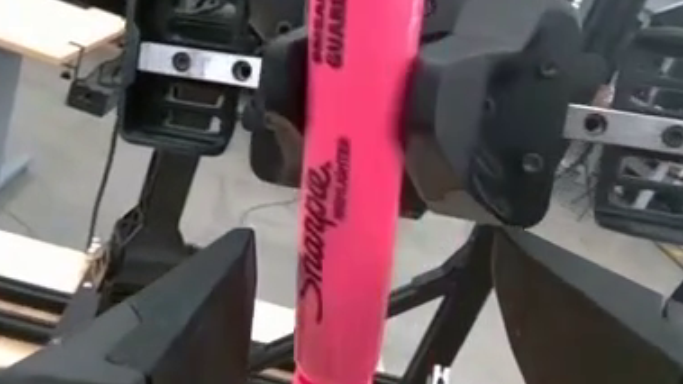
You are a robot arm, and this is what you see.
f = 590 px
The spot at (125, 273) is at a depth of 0.623 m.
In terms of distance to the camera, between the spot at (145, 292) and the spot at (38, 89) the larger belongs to the spot at (38, 89).
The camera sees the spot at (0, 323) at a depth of 0.634 m.
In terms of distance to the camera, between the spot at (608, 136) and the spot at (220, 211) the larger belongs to the spot at (220, 211).
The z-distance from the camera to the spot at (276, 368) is 0.729 m.
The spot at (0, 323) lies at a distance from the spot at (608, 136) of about 0.668 m.
